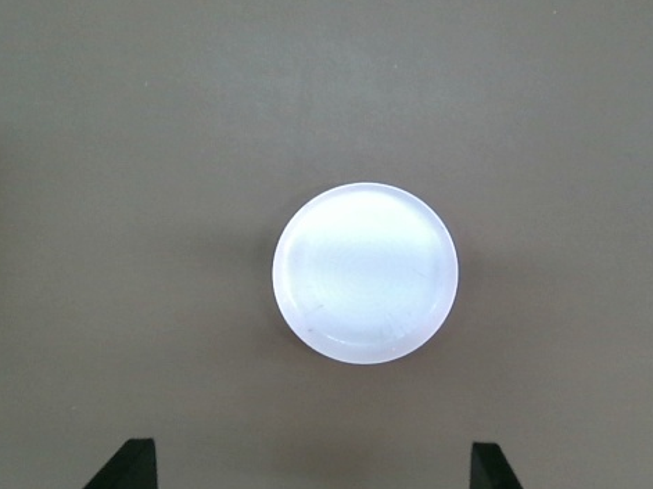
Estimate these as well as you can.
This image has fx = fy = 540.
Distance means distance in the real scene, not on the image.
- How far is point (649,166) located from point (404,435)? A rough figure will do. Reply in plain English.
- The distance is about 0.38 m.
- Could you estimate how far point (649,166) is from the camera? A rough figure will do. Reply in plain English.
- Point (649,166) sits about 0.52 m away.
- What depth would a depth sensor at the camera report for point (88,173)? A rough figure will do. Reply in plain English.
- The depth is 0.55 m.
- Determine whether point (64,360) is located at a distance greater than 0.98 m from the camera. True or false?
- false
- how far away is point (318,211) from the camera in this shot
A rough figure will do. Reply in plain English.
- Close to 0.53 m.
- Let me check the distance from point (88,173) to point (318,211). A rough figure will do. Reply in plain English.
- About 0.23 m apart.
- What is the Euclidean distance between point (569,71) and point (341,330)? A rough figure will do. Reply in plain English.
- Close to 0.34 m.
